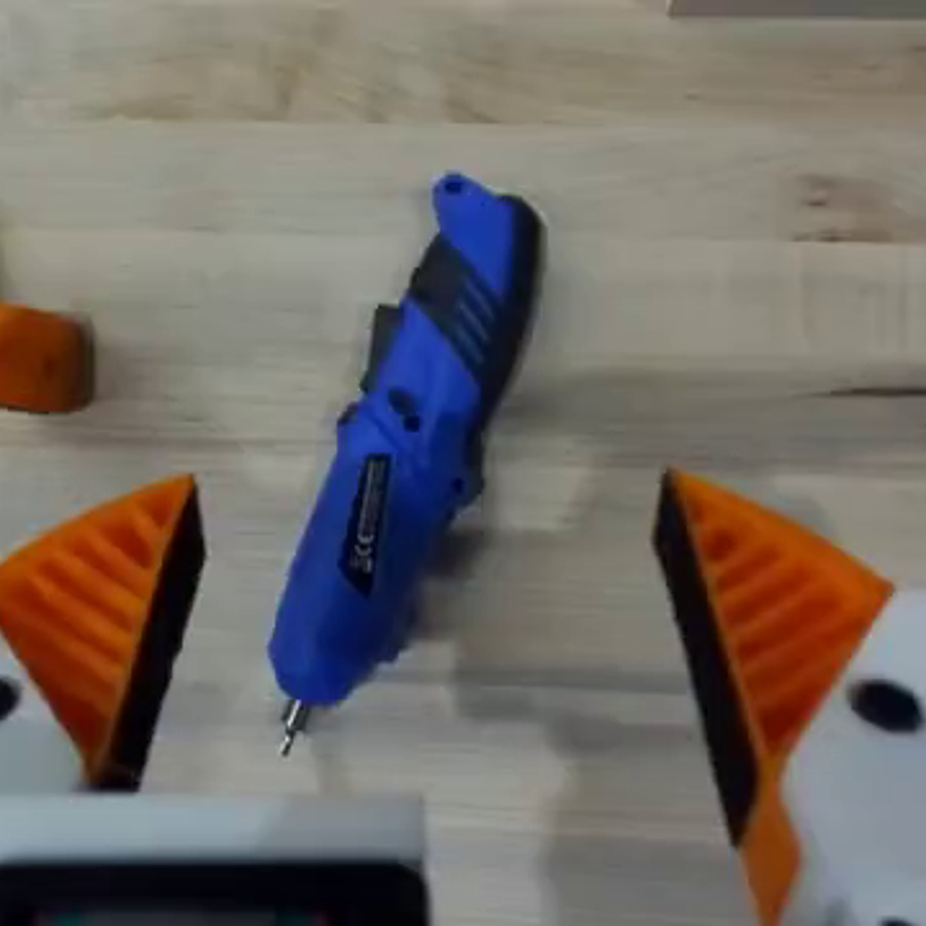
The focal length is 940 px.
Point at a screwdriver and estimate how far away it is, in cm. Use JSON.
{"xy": [405, 464], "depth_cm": 33.6}
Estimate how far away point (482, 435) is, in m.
0.356
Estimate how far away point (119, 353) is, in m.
0.387
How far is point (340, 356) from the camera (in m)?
0.380
